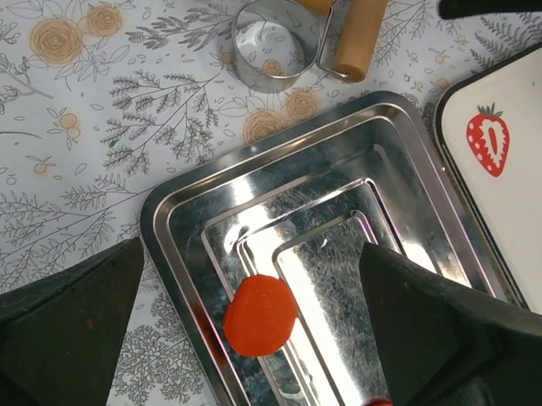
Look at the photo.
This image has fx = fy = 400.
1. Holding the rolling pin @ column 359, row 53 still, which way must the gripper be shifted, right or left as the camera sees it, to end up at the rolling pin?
right
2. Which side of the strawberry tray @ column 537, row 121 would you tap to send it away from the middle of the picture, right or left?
left
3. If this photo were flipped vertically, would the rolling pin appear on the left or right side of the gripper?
right
